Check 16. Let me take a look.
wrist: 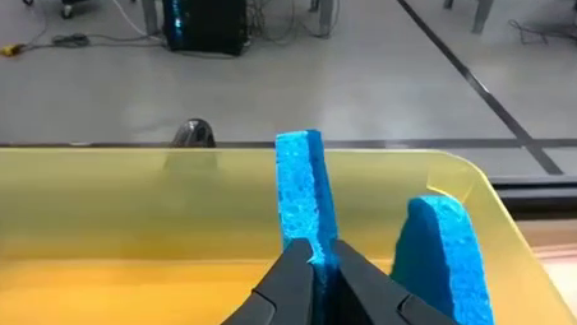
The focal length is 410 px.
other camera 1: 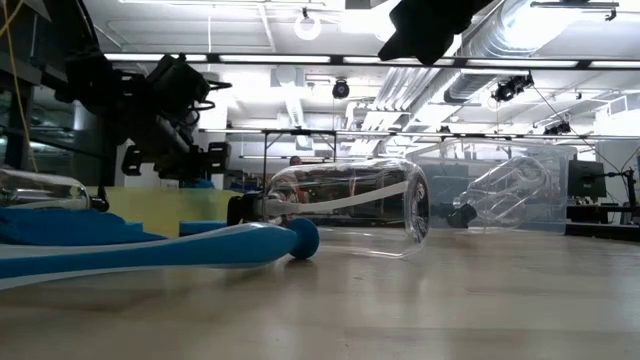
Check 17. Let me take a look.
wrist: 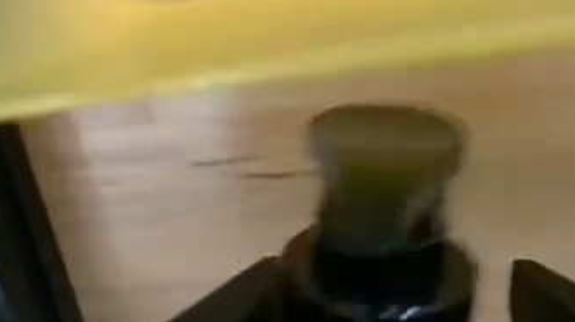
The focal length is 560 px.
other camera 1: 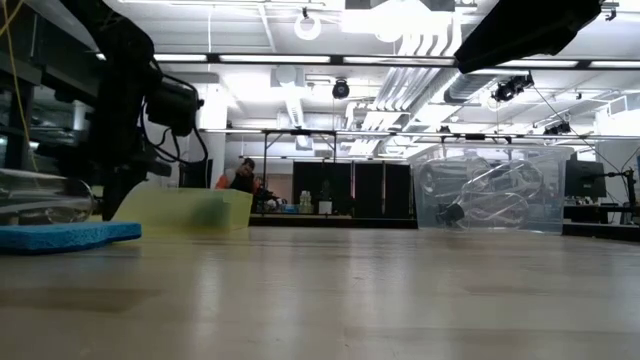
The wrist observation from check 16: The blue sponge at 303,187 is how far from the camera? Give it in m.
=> 0.13 m from the camera.
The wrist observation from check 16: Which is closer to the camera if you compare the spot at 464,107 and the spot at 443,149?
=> The spot at 443,149, by the look of it.
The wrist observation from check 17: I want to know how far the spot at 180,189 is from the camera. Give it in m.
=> The camera is 0.13 m from the spot at 180,189.
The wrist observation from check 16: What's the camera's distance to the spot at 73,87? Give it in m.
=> About 2.19 m from the camera.
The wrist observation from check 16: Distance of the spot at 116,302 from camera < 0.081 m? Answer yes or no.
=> no
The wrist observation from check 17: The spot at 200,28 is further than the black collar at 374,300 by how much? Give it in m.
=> 0.03 m, approximately.
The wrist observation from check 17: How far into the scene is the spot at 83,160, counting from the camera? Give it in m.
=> The depth is 0.13 m.
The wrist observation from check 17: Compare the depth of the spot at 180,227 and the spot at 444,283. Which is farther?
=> The spot at 180,227, I'd say.
